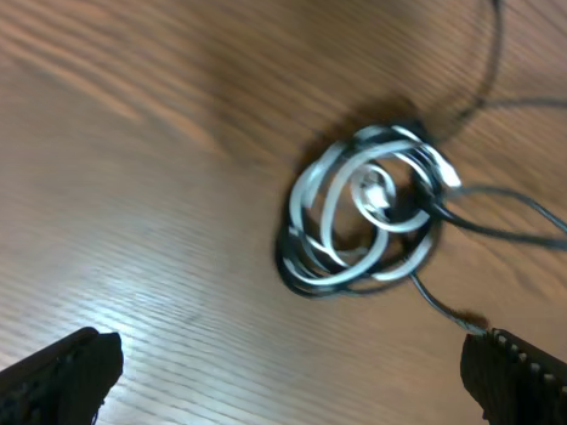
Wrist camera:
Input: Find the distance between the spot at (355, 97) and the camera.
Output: ~27.7 centimetres.
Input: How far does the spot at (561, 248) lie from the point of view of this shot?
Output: ~31.7 centimetres.
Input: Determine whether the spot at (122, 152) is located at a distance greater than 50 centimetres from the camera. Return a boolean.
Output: False
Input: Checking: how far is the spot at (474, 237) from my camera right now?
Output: ~30.3 centimetres.
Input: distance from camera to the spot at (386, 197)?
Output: ~27.5 centimetres.
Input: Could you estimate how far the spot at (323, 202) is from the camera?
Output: ~26.6 centimetres.
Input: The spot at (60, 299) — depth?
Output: ~25.4 centimetres.
